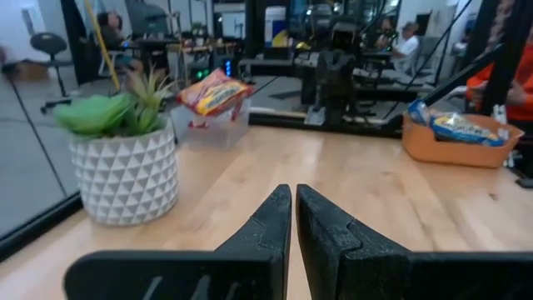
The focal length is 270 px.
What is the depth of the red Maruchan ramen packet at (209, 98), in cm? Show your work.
Physical span: about 13.0 cm
Edges: (192, 109), (239, 80)
Span in the image = sqrt((239 - 192)^2 + (109 - 80)^2) = 55 px
Distance from the camera = focal length * physical span / span in the image = 270 * 13.0 / 55 = 63.8 cm
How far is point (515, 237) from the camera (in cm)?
36.1
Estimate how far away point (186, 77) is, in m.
4.958
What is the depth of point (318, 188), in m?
0.468
